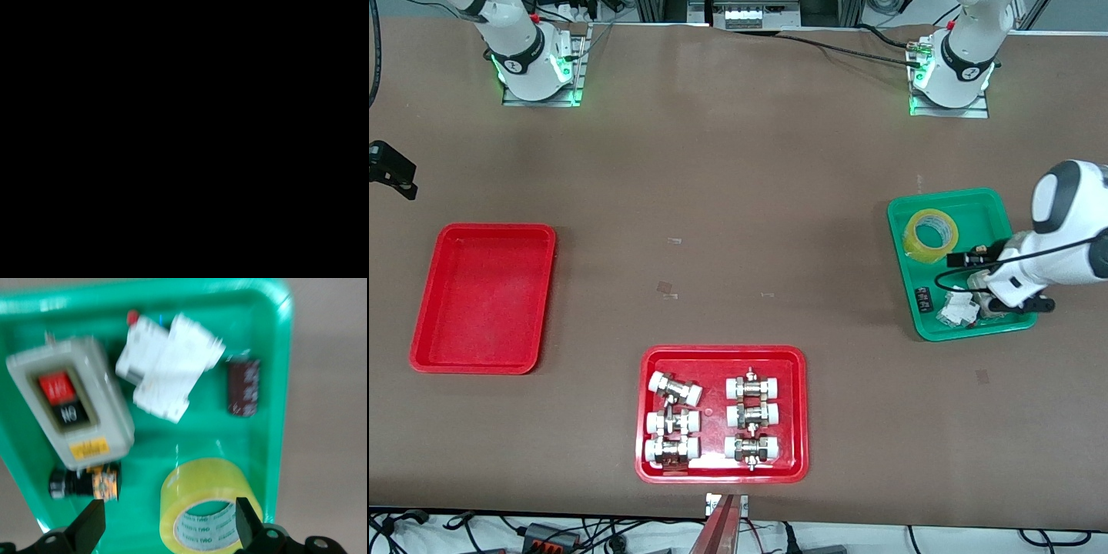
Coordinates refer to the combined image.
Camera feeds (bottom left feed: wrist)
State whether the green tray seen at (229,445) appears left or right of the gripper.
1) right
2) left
1
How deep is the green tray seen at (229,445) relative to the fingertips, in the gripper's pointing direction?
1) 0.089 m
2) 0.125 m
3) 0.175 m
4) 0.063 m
1
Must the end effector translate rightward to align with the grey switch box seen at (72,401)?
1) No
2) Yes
1
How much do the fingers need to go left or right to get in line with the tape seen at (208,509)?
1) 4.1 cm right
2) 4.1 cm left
1
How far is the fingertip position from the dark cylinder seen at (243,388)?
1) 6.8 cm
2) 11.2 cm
2
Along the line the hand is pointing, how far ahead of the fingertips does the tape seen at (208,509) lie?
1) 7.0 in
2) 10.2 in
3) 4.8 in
3
